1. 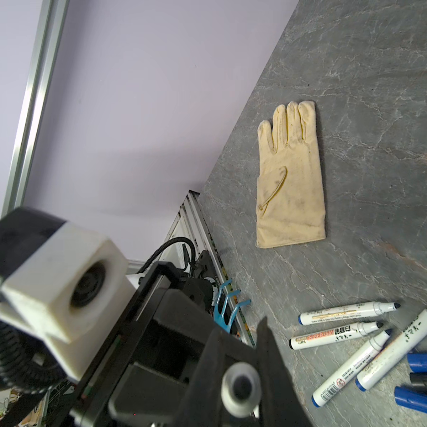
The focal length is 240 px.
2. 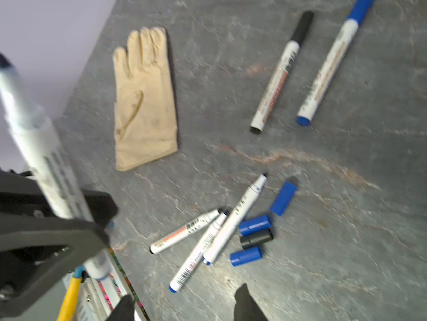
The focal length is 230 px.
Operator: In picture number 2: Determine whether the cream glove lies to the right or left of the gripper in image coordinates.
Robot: left
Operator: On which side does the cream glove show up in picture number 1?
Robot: right
